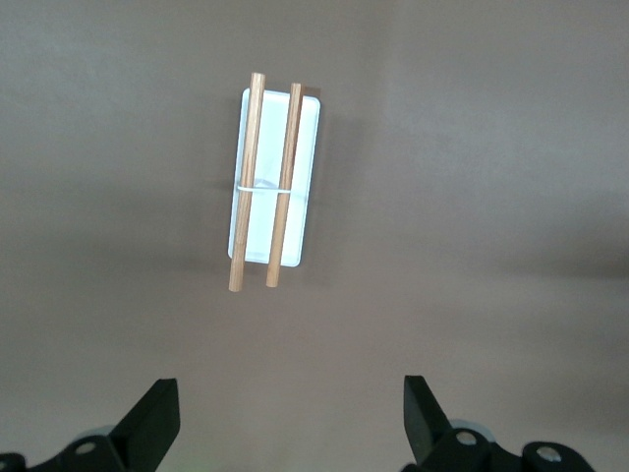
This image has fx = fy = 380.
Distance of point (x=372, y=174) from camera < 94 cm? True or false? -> True
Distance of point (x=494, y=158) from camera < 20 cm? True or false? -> False
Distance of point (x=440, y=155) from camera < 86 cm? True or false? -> True
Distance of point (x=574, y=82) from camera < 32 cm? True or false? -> False
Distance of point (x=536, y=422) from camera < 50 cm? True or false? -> False
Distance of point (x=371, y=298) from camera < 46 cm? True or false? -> False
